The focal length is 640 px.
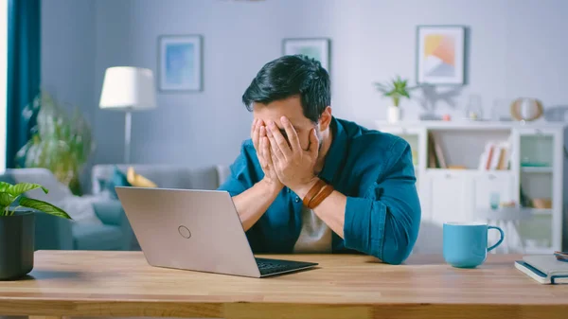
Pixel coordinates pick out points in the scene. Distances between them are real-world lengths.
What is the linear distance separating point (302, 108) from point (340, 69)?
13.8 ft

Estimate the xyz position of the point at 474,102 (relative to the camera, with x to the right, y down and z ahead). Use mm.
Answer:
(1635, -487, 5449)

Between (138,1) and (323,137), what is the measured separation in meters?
4.65

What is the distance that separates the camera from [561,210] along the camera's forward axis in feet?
16.8

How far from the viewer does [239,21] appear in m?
5.74

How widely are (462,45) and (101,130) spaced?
332 centimetres

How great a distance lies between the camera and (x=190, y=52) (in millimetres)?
5785

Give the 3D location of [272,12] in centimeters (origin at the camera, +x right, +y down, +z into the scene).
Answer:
(-11, -132, 570)

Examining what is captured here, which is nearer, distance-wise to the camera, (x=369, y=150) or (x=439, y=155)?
(x=369, y=150)

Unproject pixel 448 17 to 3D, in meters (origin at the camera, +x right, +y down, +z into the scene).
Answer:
(1.43, -1.24, 5.53)

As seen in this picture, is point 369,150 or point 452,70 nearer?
point 369,150

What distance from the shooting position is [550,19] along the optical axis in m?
5.43

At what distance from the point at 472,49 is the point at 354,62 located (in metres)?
1.03

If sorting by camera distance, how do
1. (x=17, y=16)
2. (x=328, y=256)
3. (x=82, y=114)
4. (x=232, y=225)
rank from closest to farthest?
(x=232, y=225), (x=328, y=256), (x=17, y=16), (x=82, y=114)

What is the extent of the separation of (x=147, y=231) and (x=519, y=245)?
438 centimetres

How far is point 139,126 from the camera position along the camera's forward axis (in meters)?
5.84

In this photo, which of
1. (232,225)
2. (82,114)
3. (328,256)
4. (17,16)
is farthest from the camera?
(82,114)

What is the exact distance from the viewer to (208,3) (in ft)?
18.9

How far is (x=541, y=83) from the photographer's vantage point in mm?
5434

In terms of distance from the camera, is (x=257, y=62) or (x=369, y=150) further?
(x=257, y=62)

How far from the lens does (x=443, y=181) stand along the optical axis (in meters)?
5.23

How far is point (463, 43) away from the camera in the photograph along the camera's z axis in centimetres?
549

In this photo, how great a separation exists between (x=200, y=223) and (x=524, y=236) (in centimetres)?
447
